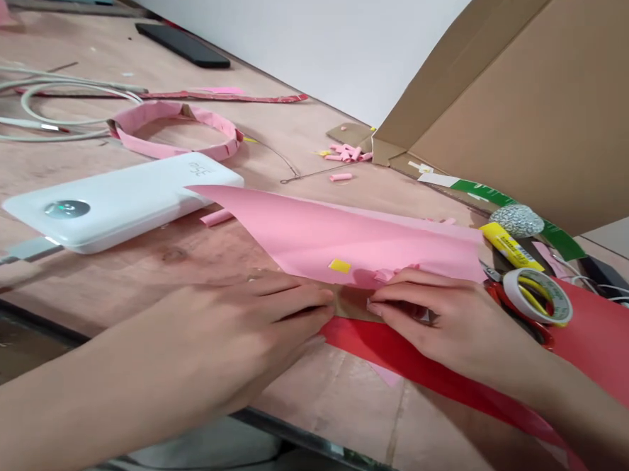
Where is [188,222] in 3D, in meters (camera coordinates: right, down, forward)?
(-0.117, -0.017, 0.229)

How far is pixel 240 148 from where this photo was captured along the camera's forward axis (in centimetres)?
31.5

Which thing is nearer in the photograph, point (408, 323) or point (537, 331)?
point (408, 323)

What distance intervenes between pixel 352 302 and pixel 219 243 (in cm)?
14.7

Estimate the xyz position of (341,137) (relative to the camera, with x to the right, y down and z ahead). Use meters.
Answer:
(0.050, -0.237, 0.403)

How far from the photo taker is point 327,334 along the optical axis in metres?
0.20

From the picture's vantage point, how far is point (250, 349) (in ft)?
0.37

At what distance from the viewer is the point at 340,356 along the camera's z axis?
18.5cm

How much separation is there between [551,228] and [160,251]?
24.38 inches

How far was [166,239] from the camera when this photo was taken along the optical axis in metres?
0.21

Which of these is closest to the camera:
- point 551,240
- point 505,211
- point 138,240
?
point 138,240

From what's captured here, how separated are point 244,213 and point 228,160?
121 millimetres

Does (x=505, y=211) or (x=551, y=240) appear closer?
(x=505, y=211)

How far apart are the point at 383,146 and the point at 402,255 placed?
0.942 feet

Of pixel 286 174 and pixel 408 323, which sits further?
pixel 286 174

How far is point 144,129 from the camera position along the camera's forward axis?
0.29 m

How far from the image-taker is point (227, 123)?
303mm

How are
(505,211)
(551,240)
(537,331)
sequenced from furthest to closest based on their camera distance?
(551,240) → (505,211) → (537,331)

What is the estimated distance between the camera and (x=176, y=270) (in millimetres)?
199

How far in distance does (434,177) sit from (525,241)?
9.76 inches

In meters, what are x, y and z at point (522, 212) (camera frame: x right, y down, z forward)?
(0.337, -0.050, 0.323)

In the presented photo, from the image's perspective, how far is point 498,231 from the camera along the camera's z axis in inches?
12.88

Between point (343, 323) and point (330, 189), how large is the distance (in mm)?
220
